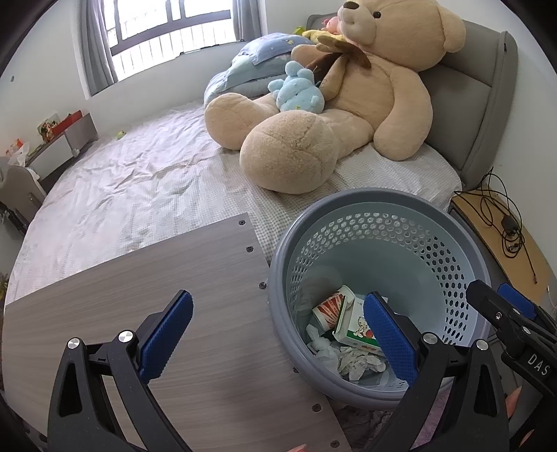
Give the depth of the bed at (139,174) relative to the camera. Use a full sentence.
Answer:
The range from the camera to the bed at (139,174) is 608 millimetres.
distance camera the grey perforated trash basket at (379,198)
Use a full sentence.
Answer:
The range from the camera to the grey perforated trash basket at (379,198) is 271 millimetres.
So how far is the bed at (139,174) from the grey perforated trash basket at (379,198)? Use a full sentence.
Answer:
A string stretched from the bed at (139,174) to the grey perforated trash basket at (379,198) would measure 725 millimetres.
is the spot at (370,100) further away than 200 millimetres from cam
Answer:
Yes
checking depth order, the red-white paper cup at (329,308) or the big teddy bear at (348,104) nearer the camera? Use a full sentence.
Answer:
Of the red-white paper cup at (329,308) and the big teddy bear at (348,104), the one in front from the camera's view is the red-white paper cup.
